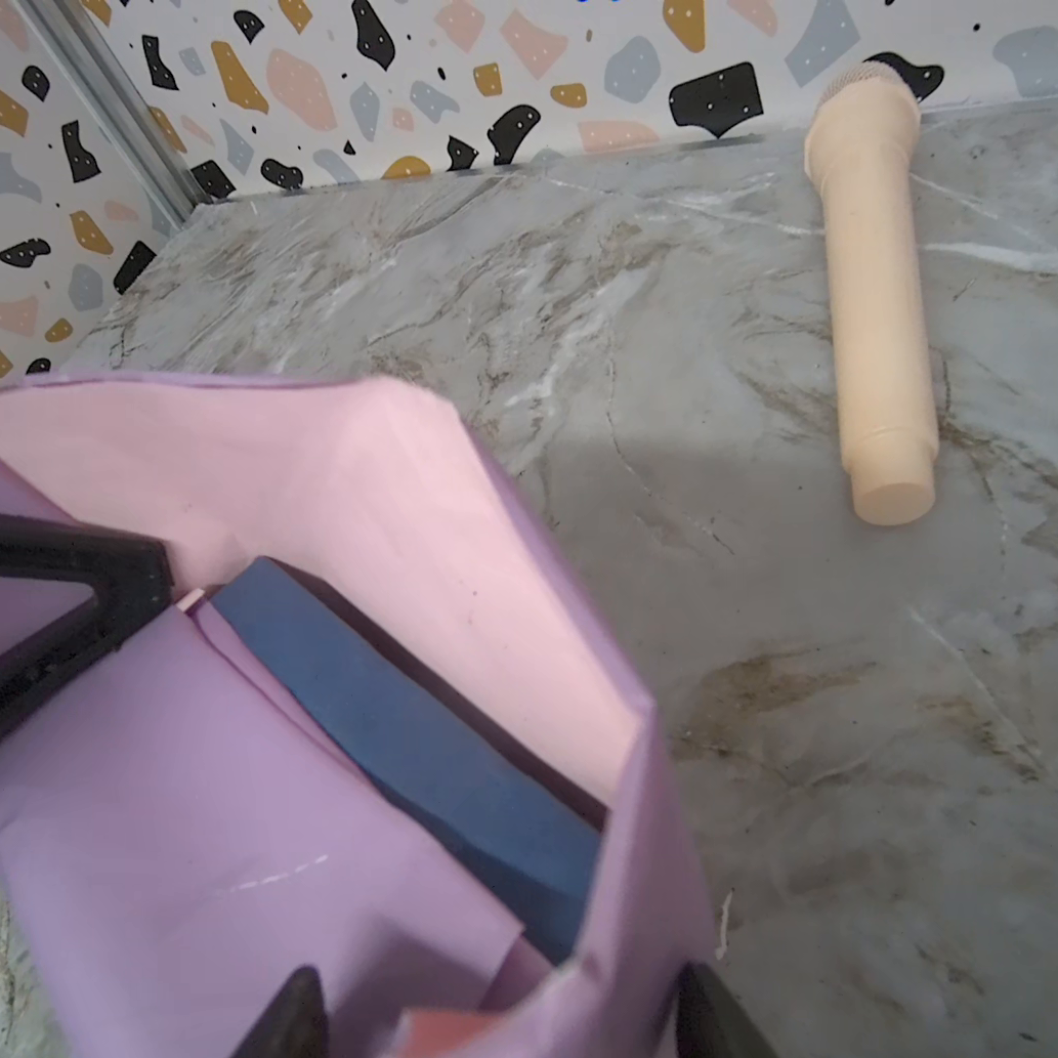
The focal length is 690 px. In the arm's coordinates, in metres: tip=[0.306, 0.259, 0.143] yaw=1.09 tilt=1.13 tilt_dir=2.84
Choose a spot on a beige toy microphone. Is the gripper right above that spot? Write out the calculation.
Beige toy microphone: at (862, 134)
Going straight down, the gripper lands at: (495, 1001)
Error right in the image: about 0.146 m
Error up in the image: about 0.326 m
Image right, in the arm's axes = (cos(yaw), sin(yaw)) = (cos(1.09), sin(1.09)) = (0.462, 0.887)
Image up, in the arm's axes = (-sin(yaw), cos(yaw)) = (-0.887, 0.462)
Move = error right * image right + error up * image up = 0.146 * (0.462, 0.887) + 0.326 * (-0.887, 0.462) = (-0.222, 0.280) m
New position = tip + move = (0.306, 0.259) + (-0.222, 0.280) = (0.084, 0.539) m
Length of the move = sqrt((-0.222)^2 + 0.280^2) = 0.357 m
Lined up (within 0.02 m)? 0.357 >= 0.02, so no
